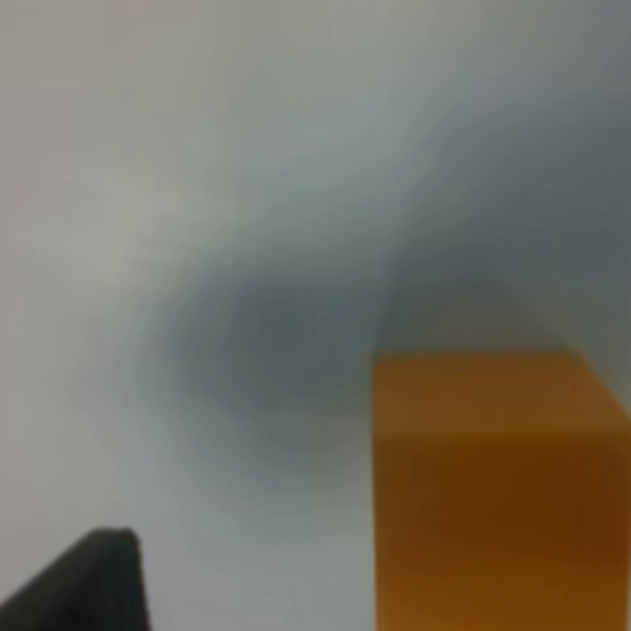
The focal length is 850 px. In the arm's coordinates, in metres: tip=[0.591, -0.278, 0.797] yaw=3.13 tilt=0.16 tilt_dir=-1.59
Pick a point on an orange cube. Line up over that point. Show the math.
Orange cube: pixel (500, 503)
Where the gripper would land: (406, 532)
Gap right in the image ≈ 0.014 m
Gap up in the image ≈ 0.004 m
Image right, in the arm's axes = (cos(yaw), sin(yaw)) = (cos(3.13), sin(3.13)) = (-1.000, 0.012)
Image up, in the arm's axes = (-sin(yaw), cos(yaw)) = (-0.012, -1.000)
Move = gap right × image right + gap up × image up = 0.014 × (-1.000, 0.012) + 0.004 × (-0.012, -1.000) = (-0.014, -0.004) m
Target = tip + move = (0.591, -0.278) + (-0.014, -0.004) = (0.577, -0.282) m
Length of the move = √((-0.014)² + (-0.004)²) = 0.015 m
Lined up to begin with (within 0.02 m)? 0.015 < 0.02, so yes
